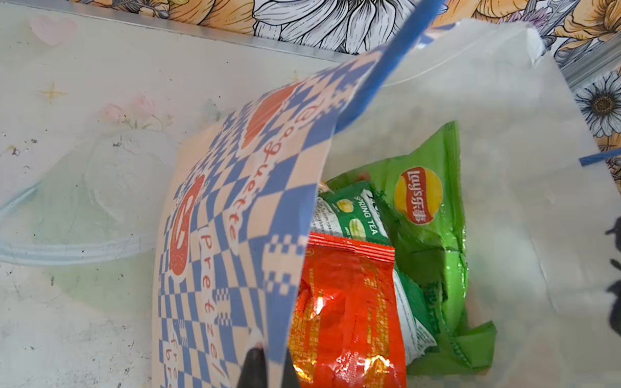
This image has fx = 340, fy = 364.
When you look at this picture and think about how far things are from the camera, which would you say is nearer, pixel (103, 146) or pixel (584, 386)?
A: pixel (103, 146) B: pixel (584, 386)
B

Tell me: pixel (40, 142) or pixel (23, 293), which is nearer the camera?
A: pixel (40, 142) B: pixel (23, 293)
B

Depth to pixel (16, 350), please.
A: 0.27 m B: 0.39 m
A

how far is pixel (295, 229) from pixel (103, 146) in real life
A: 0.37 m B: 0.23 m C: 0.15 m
A

